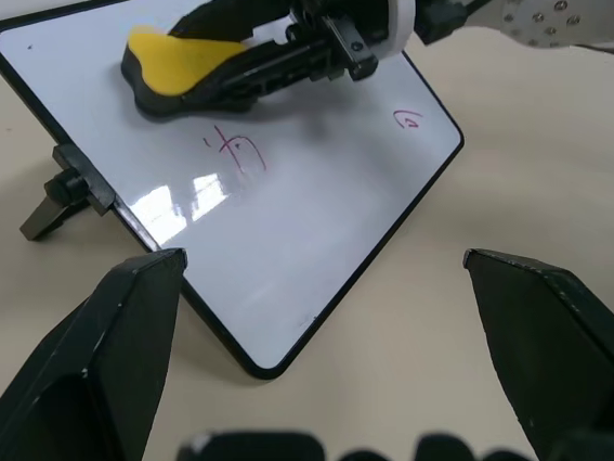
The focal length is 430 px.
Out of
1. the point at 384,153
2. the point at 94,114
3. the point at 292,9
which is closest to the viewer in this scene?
the point at 94,114

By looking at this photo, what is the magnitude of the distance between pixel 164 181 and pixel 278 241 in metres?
0.063

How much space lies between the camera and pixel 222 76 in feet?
0.627

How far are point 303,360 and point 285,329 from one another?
0.018 metres

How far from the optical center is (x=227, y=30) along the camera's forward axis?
0.688 feet

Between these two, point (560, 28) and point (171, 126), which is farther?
point (560, 28)

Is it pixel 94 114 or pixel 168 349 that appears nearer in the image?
pixel 168 349

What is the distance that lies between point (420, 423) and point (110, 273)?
0.154 meters

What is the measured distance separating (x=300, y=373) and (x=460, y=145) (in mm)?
240

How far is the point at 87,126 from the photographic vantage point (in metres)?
0.172

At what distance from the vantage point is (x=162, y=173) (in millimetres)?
188

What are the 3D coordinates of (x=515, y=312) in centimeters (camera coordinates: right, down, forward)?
(4.1, 1.6, 8.4)

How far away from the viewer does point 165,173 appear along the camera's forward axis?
0.619ft

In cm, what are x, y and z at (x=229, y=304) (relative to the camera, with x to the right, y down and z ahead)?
(-3.4, 3.2, 18.7)

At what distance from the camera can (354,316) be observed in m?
0.226

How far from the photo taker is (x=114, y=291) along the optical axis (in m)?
0.071

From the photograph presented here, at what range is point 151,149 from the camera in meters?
0.188

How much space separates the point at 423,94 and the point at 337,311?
210mm

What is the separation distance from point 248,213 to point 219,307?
50 mm

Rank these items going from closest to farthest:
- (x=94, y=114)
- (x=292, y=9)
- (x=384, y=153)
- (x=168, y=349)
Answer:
(x=168, y=349), (x=94, y=114), (x=292, y=9), (x=384, y=153)

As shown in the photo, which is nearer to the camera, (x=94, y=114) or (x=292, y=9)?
(x=94, y=114)

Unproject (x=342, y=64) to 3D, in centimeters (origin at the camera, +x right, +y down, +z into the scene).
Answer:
(1.7, -7.8, 20.1)

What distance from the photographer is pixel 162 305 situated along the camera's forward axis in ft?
0.290
